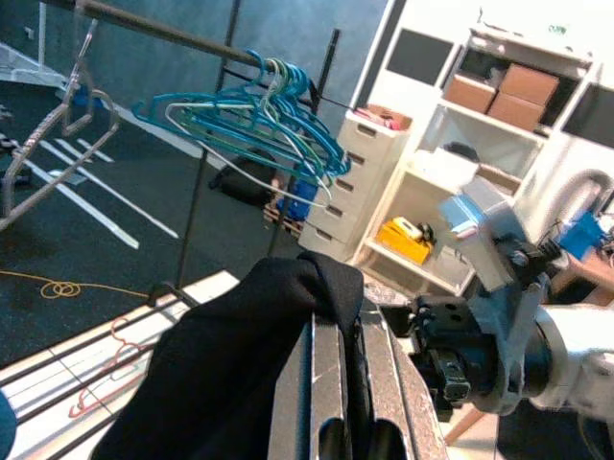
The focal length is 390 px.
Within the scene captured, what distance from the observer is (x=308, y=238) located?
1752mm

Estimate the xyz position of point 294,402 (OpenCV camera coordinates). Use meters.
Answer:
(-0.003, 0.031, 0.070)

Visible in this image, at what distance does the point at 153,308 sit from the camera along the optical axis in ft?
3.832

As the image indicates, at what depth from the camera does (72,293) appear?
1.161 metres

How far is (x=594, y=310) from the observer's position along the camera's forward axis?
9.04 inches

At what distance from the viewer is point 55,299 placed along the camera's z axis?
112.3 cm

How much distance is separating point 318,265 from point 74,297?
1281 mm

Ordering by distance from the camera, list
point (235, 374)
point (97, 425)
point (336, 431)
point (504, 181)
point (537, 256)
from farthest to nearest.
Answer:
1. point (504, 181)
2. point (97, 425)
3. point (537, 256)
4. point (235, 374)
5. point (336, 431)

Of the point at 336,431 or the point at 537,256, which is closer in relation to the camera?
the point at 336,431

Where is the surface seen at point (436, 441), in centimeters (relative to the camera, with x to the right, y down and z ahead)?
(2.1, 3.5, 6.5)

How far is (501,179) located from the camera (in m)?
1.674

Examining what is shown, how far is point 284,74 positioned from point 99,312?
91.0 cm

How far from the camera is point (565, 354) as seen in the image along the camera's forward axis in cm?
21.4

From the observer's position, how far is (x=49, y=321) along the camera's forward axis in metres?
1.052

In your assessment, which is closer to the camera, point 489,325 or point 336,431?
point 336,431

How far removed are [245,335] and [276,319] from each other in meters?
0.011

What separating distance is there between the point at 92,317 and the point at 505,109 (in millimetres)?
1671

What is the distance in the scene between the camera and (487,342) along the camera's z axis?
0.215 m

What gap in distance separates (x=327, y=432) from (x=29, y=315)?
1.263m

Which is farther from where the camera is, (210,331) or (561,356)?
(561,356)

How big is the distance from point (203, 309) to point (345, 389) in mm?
57

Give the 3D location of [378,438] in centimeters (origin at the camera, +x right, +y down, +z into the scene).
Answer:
(1.2, 3.6, 6.7)

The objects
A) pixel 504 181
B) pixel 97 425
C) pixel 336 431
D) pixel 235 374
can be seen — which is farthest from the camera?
pixel 504 181
